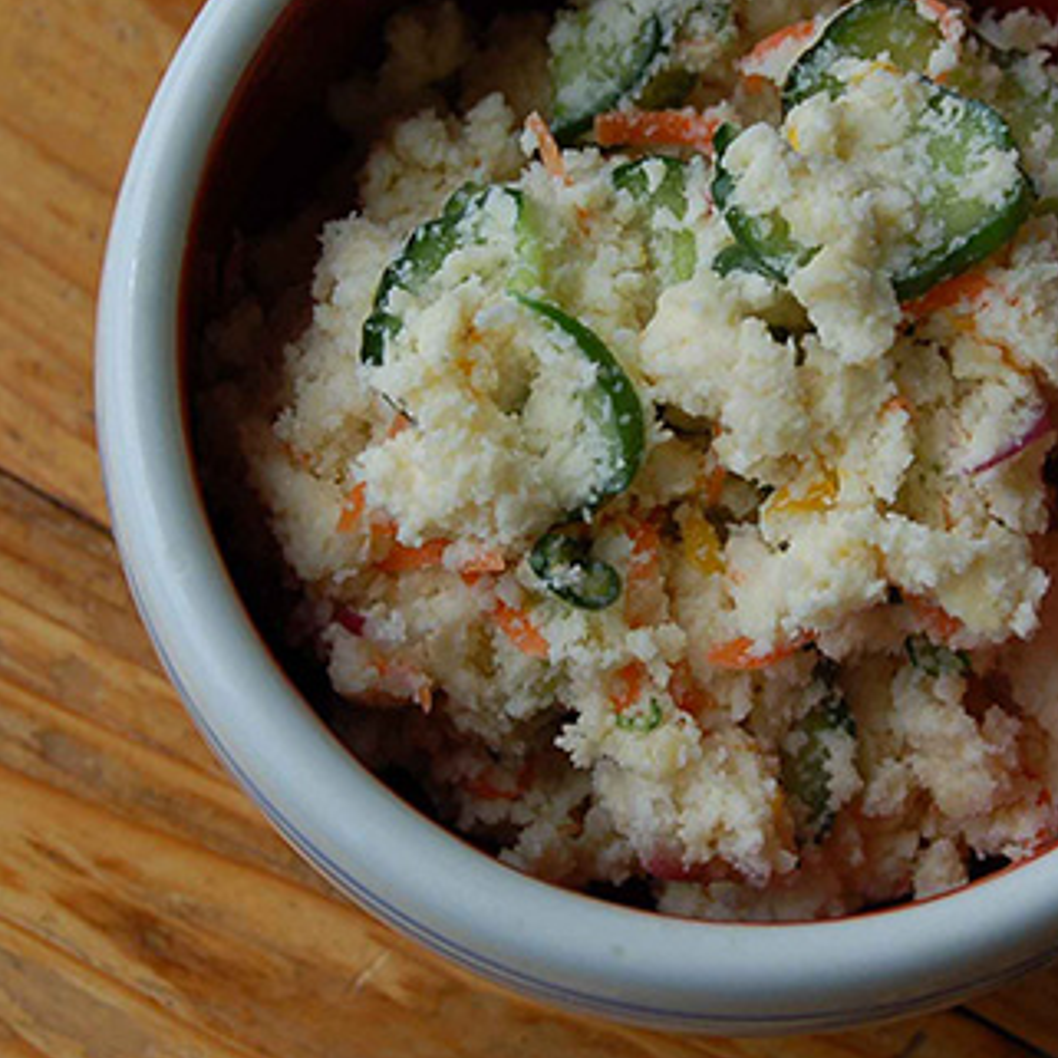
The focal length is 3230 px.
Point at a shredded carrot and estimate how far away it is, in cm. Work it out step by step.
Pixel: (657, 130)
Opposite edges: (598, 130), (716, 130)
Apparent size = 716 - 598 = 118 px
Physical size ≈ 1.3 cm
Depth = focal length * physical size / apparent size = 3230 * 1.3 / 118 = 35.6 cm
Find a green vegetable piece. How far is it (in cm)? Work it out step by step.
Pixel: (931, 136)
Opposite edges: (825, 28), (973, 265)
Apparent size = sqrt((973 - 825)^2 + (265 - 28)^2) = 279 px
Physical size ≈ 3.0 cm
Depth = focal length * physical size / apparent size = 3230 * 3.0 / 279 = 34.7 cm
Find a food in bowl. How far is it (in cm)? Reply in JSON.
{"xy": [766, 413], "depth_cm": 33.8}
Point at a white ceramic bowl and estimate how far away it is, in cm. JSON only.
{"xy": [571, 921], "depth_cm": 33.4}
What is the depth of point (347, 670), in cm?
35.3
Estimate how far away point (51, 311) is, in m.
0.427
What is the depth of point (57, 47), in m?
0.431
